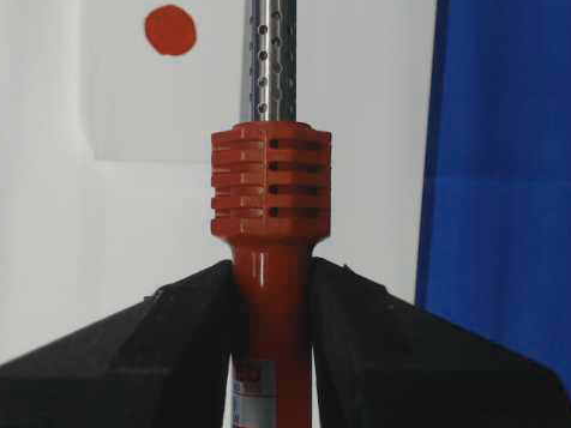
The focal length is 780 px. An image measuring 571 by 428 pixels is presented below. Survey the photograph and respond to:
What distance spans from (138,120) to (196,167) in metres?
0.030

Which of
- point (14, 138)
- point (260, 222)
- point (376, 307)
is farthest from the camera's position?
point (14, 138)

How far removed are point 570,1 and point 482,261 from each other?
117 mm

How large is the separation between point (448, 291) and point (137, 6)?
0.181m

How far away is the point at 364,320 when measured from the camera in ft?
0.349

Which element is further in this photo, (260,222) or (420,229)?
(420,229)

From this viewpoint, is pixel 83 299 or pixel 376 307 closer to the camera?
pixel 376 307

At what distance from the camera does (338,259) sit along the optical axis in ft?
1.106

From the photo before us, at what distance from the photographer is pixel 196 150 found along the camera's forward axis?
0.314m

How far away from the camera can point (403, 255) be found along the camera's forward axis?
0.344m

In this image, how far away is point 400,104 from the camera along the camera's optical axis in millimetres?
330

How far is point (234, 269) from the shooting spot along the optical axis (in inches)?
6.07

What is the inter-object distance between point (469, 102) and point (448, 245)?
0.063 meters

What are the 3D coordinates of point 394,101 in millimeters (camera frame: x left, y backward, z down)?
(-45, -329, -47)

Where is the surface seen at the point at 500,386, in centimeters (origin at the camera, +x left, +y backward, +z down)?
(-2.3, -8.2, 1.8)

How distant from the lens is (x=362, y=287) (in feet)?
0.411

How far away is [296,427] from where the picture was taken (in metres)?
0.151

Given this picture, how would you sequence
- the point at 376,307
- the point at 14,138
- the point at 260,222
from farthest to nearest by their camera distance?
the point at 14,138 → the point at 260,222 → the point at 376,307

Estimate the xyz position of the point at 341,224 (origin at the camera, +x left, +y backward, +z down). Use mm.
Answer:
(-24, -335, 5)

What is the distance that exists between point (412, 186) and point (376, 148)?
24 millimetres

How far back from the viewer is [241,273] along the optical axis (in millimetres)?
153

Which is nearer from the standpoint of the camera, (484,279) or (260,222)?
(260,222)
